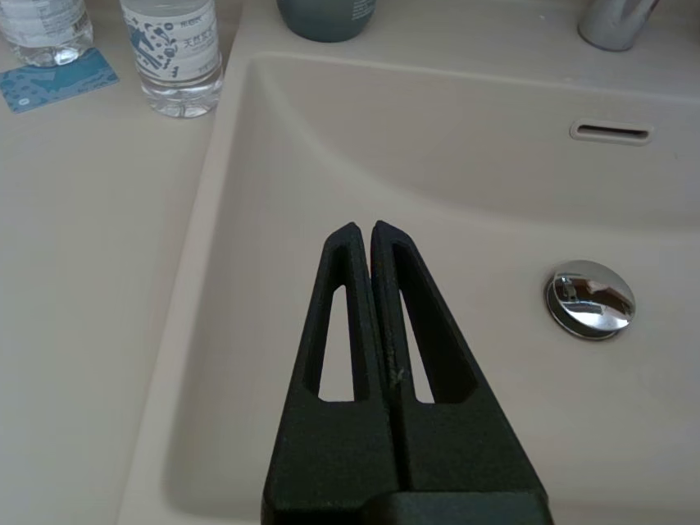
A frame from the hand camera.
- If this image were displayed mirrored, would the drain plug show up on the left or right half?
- left
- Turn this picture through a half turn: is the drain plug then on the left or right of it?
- left
